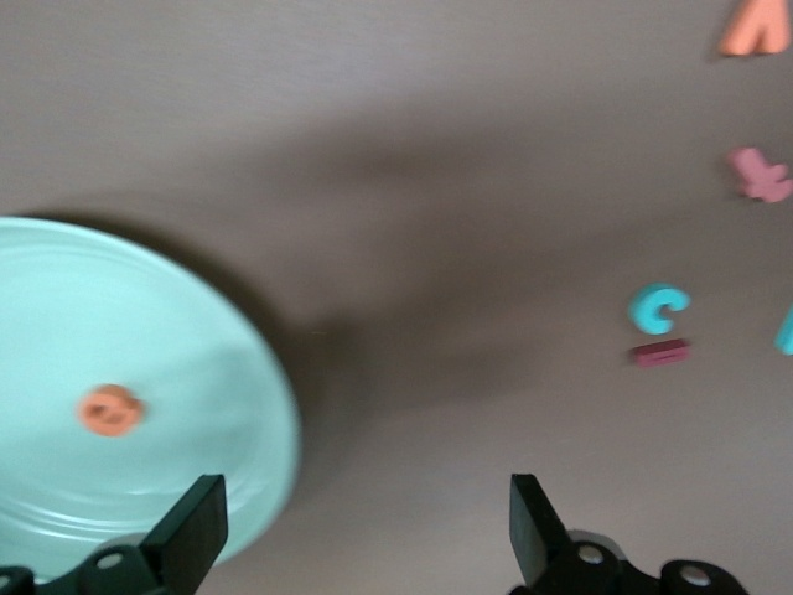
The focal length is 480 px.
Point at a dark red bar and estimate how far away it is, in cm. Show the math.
Pixel: (667, 352)
Edges: (634, 358), (688, 348)
Size in the image = sqrt((688 - 634)^2 + (358 - 348)^2) = 55 px
Actual size ≈ 2.8 cm
Distance = focal length * actual size / size in the image = 480 * 2.8 / 55 = 24.4 cm
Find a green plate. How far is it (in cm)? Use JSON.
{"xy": [97, 310], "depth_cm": 21.2}
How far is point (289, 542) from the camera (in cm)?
28.5
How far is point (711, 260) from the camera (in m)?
0.236
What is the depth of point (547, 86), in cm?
19.8
